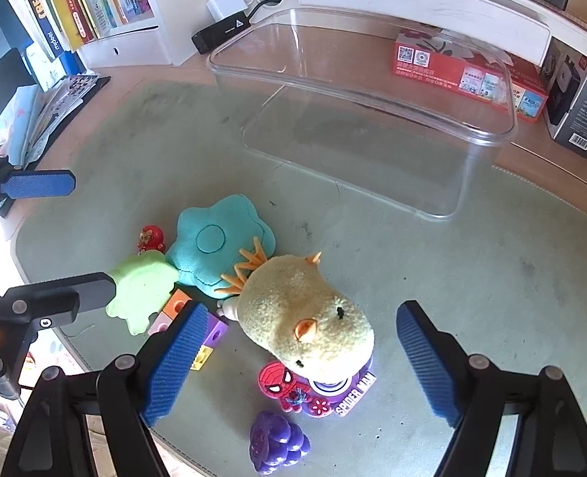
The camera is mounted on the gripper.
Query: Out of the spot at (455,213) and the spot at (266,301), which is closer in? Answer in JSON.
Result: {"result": "spot at (266,301)"}
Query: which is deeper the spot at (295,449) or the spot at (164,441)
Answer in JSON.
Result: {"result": "spot at (164,441)"}
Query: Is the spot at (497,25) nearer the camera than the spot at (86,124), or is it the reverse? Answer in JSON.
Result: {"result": "spot at (497,25)"}
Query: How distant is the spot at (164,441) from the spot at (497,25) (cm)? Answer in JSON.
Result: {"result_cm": 41.0}
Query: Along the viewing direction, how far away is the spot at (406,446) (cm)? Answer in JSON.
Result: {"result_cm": 13.9}
